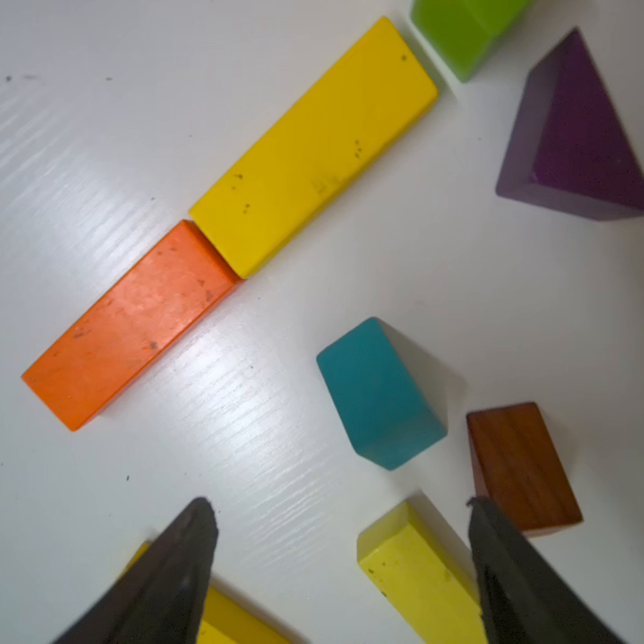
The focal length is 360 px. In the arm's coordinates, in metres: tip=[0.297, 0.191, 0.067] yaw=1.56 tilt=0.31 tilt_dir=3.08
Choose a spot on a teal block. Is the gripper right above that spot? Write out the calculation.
Teal block: pixel (390, 421)
Spot straight below the gripper: (335, 416)
Offset right in the picture ~ 0.019 m
Offset up in the picture ~ 0.011 m
Picture right, in the arm's axes = (cos(yaw), sin(yaw)) = (cos(1.56), sin(1.56)) = (0.011, 1.000)
Picture up, in the arm's axes = (-sin(yaw), cos(yaw)) = (-1.000, 0.011)
Move = offset right * picture right + offset up * picture up = 0.019 * (0.011, 1.000) + 0.011 * (-1.000, 0.011) = (-0.011, 0.019) m
Goal = tip + move = (0.297, 0.191) + (-0.011, 0.019) = (0.286, 0.210) m
Length of the move = sqrt((-0.011)**2 + 0.019**2) = 0.022 m
Lined up (within 0.02 m)? 0.022 >= 0.02, so no
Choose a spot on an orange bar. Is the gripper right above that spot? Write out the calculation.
Orange bar: pixel (179, 280)
Spot straight below the gripper: (335, 416)
Offset right in the picture ~ -0.060 m
Offset up in the picture ~ 0.056 m
Picture right, in the arm's axes = (cos(yaw), sin(yaw)) = (cos(1.56), sin(1.56)) = (0.011, 1.000)
Picture up, in the arm's axes = (-sin(yaw), cos(yaw)) = (-1.000, 0.011)
Move = offset right * picture right + offset up * picture up = -0.060 * (0.011, 1.000) + 0.056 * (-1.000, 0.011) = (-0.057, -0.059) m
Goal = tip + move = (0.297, 0.191) + (-0.057, -0.059) = (0.240, 0.132) m
Length of the move = sqrt((-0.057)**2 + (-0.059)**2) = 0.082 m
Lined up (within 0.02 m)? 0.082 >= 0.02, so no
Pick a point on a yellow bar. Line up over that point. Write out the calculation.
Yellow bar: pixel (376, 90)
Spot straight below the gripper: (335, 416)
Offset right in the picture ~ 0.013 m
Offset up in the picture ~ 0.117 m
Picture right, in the arm's axes = (cos(yaw), sin(yaw)) = (cos(1.56), sin(1.56)) = (0.011, 1.000)
Picture up, in the arm's axes = (-sin(yaw), cos(yaw)) = (-1.000, 0.011)
Move = offset right * picture right + offset up * picture up = 0.013 * (0.011, 1.000) + 0.117 * (-1.000, 0.011) = (-0.117, 0.014) m
Goal = tip + move = (0.297, 0.191) + (-0.117, 0.014) = (0.180, 0.205) m
Length of the move = sqrt((-0.117)**2 + 0.014**2) = 0.118 m
Lined up before moving (within 0.02 m)? 0.118 >= 0.02, so no
